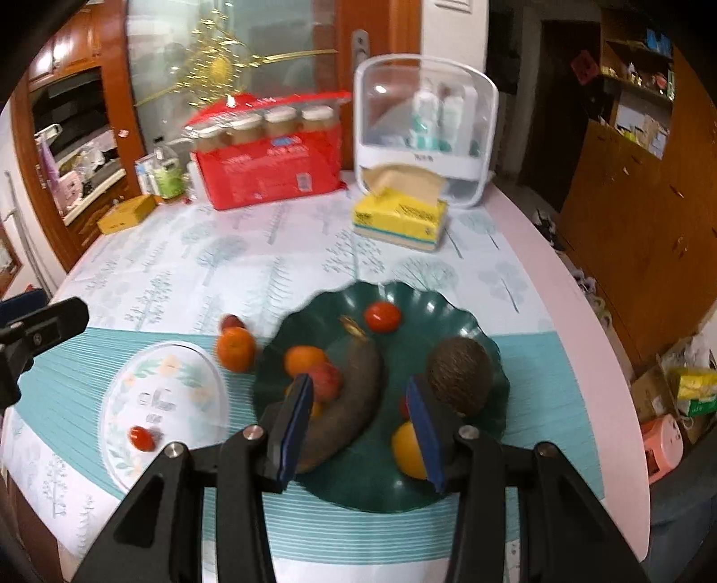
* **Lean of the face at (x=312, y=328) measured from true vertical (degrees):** 63 degrees
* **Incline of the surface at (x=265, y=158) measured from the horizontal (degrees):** 85 degrees
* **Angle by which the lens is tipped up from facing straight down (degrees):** 45 degrees
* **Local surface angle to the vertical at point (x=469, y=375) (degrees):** 67 degrees
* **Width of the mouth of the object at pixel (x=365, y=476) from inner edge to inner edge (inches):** 8.9 in
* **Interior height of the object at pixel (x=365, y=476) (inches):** 0.8 in
